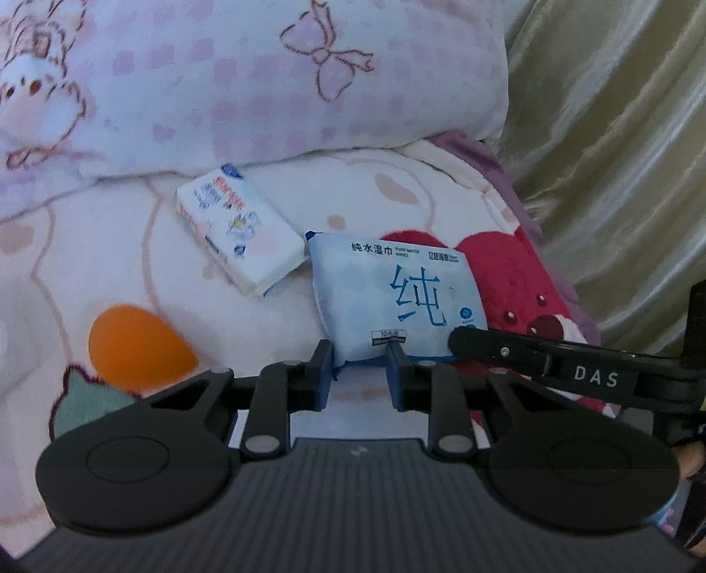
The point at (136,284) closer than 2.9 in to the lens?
no
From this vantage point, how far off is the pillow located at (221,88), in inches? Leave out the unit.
6.4
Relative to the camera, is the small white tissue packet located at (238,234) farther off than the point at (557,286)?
no
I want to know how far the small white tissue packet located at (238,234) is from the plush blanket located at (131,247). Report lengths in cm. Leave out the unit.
6.8
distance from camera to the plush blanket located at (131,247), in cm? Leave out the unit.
16.1
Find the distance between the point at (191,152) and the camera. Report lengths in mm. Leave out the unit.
183
